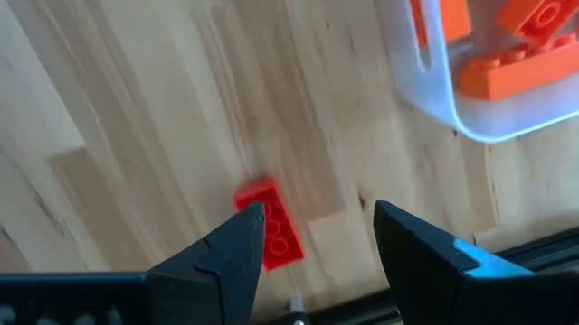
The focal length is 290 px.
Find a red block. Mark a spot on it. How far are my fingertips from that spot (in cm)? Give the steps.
Where the fingertips would meet: pixel (323, 213), depth ≈ 10.9 cm
Red block: pixel (282, 249), depth ≈ 21.7 cm
Forward = object depth − fingertip depth = 21.7 − 10.9 = 10.8 cm
Right of the fingertips ≈ -2.0 cm
Down from the fingertips ≈ 4.5 cm
Distance = √(forward² + right² + down²) = √(10.8² + (-2.0)² + 4.5²) = 11.9 cm
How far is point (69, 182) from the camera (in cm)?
21.4
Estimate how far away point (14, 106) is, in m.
0.197
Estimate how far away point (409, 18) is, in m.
0.200
